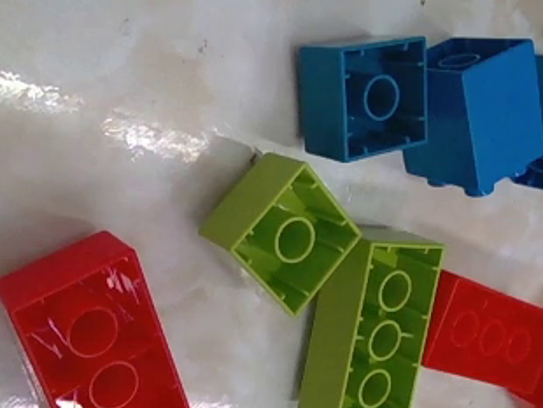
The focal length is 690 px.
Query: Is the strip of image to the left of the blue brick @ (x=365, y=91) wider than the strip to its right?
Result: Yes.
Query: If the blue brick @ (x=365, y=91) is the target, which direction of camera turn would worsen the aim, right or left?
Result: Left.
